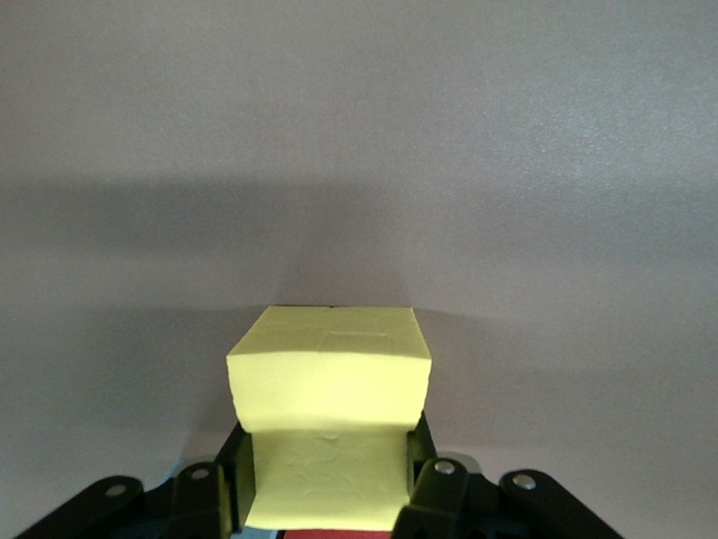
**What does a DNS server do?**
It translates domain names into IP addresses.

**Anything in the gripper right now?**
Yes, it has a pale yellow block between its black fingers.

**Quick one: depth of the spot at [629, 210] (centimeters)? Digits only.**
17.2

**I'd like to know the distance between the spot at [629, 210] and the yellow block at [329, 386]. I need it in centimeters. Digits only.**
13.7

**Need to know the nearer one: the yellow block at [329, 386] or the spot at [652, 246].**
yellow block at [329, 386]

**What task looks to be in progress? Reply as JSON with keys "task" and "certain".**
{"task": "picking up or placing a block", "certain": false}

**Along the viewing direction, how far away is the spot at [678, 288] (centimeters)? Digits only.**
17.7

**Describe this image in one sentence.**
A black two-fingered gripper has a yellow block between its fingers over a plain grey surface, with bits of blue and red showing at the bottom edge.

